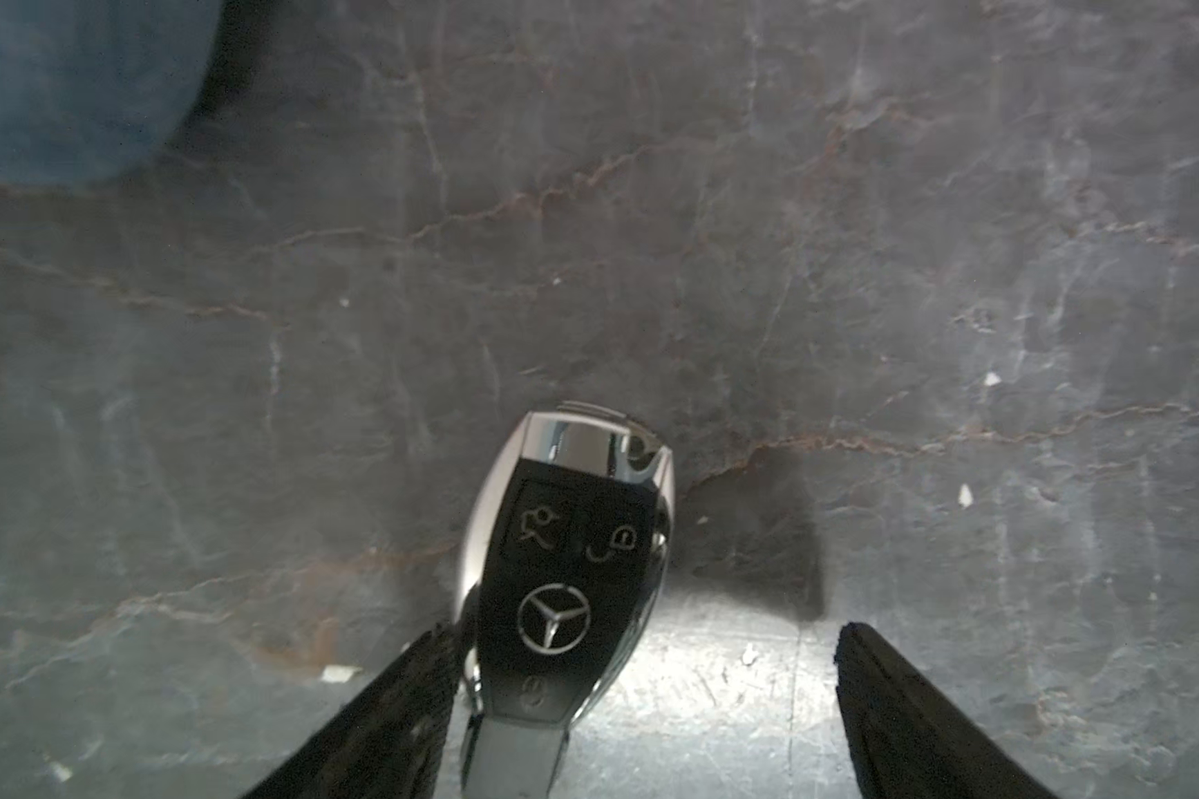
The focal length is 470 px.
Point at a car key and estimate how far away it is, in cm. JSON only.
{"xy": [567, 537], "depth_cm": 7.6}
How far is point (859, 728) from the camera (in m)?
0.088
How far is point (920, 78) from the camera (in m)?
0.085
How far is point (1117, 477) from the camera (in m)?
0.100
